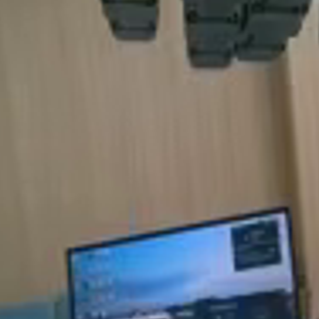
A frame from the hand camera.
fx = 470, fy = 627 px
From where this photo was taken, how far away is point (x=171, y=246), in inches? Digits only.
43.6

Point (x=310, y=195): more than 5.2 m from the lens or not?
no

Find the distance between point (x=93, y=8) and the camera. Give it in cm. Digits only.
288.9

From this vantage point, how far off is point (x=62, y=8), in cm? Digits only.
290.3

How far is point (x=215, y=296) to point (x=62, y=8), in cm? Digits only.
216.1

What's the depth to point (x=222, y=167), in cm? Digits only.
279.9

